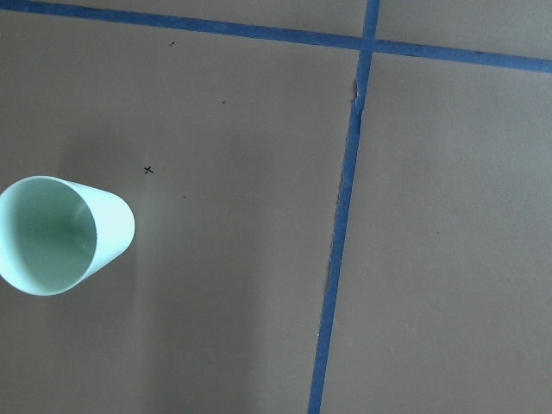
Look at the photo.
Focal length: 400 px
Query: Please report the distance between the lens and point x=336, y=358.
(1) 7 cm
(2) 33 cm
(3) 3 cm
(4) 16 cm
Result: 2
Query: distance camera point x=268, y=362
(1) 135 cm
(2) 34 cm
(3) 85 cm
(4) 53 cm
Result: 2
Query: Under 60 cm from the camera, point x=520, y=27?
(1) Yes
(2) No
Result: 1
Query: What is the distance between point x=517, y=71 and point x=336, y=358, measured point to point?
(1) 16 cm
(2) 27 cm
(3) 46 cm
(4) 77 cm
Result: 2
Query: What depth does the camera see point x=517, y=71 at?
(1) 32 cm
(2) 17 cm
(3) 5 cm
(4) 9 cm
Result: 1
